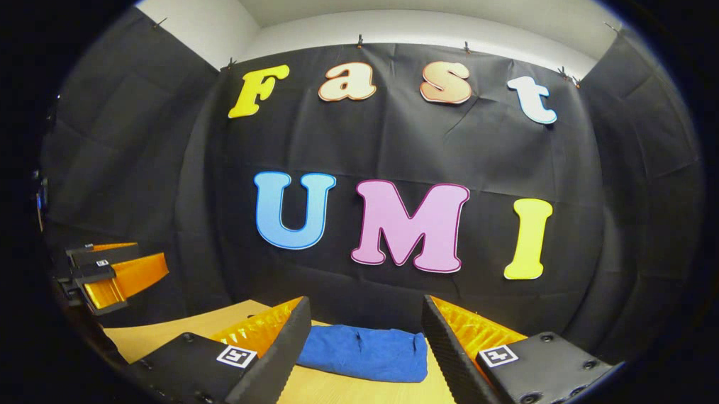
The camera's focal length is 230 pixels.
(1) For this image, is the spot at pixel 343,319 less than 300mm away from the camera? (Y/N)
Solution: N
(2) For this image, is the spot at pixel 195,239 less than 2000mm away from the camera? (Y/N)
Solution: Y
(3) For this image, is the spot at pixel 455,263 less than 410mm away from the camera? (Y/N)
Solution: N
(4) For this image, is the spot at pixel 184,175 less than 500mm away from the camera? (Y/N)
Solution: N
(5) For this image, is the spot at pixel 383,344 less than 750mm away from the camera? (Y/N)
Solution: Y
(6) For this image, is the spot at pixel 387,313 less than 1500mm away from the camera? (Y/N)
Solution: Y
